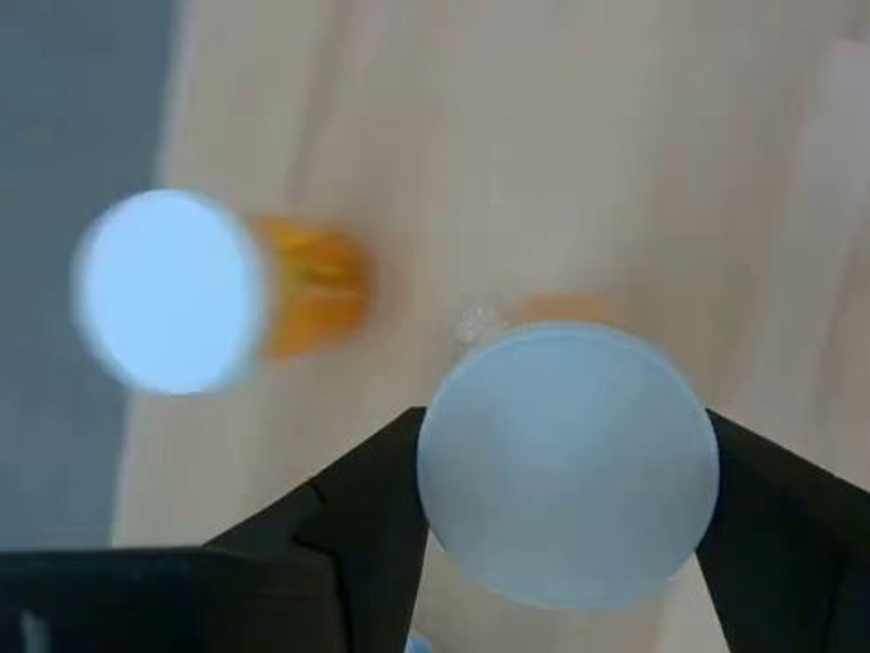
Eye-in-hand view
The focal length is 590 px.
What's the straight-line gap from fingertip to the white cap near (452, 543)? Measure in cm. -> approximately 2.8 cm
